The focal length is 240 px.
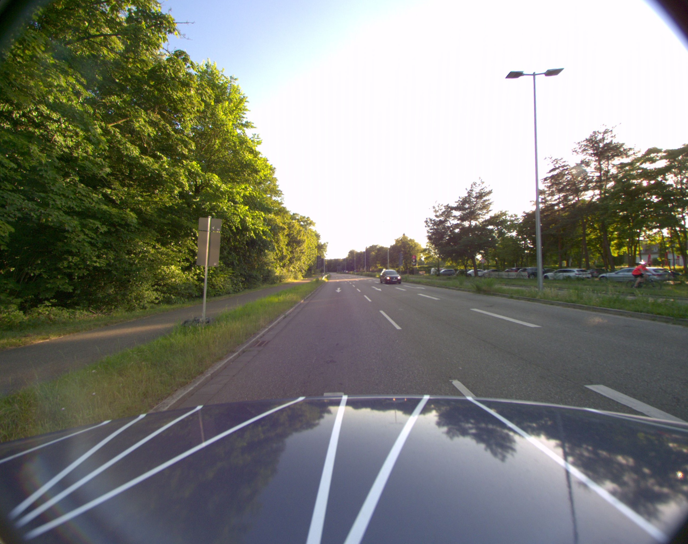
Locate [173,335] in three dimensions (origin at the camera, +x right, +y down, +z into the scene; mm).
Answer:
(-3949, 1398, 5540)

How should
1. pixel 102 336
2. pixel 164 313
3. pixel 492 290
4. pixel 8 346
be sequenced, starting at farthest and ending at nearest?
pixel 492 290 → pixel 164 313 → pixel 102 336 → pixel 8 346

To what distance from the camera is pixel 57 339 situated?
560cm

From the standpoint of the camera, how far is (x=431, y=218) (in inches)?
1494

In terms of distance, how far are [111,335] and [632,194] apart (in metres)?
47.9

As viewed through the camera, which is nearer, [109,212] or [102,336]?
[102,336]

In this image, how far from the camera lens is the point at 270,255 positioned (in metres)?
24.7

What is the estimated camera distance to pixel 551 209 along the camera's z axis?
4100 cm

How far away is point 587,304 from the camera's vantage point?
8230 millimetres

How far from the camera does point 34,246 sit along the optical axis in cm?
693

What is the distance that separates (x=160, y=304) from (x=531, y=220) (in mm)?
56120

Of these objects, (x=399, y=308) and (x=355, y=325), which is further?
(x=399, y=308)

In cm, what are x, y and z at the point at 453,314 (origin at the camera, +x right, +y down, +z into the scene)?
(391, 142, 873)

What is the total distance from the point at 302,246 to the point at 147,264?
27.5 metres

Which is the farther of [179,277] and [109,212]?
[179,277]

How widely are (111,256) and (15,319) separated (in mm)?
2661

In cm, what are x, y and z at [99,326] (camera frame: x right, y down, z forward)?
(-709, 148, 695)

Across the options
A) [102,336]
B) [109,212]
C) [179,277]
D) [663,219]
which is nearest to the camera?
[102,336]

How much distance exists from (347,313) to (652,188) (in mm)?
40874

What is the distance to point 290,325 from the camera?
307 inches

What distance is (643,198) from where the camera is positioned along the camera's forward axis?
98.3 ft

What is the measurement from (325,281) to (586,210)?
3868cm

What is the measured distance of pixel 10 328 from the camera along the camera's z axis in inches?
233
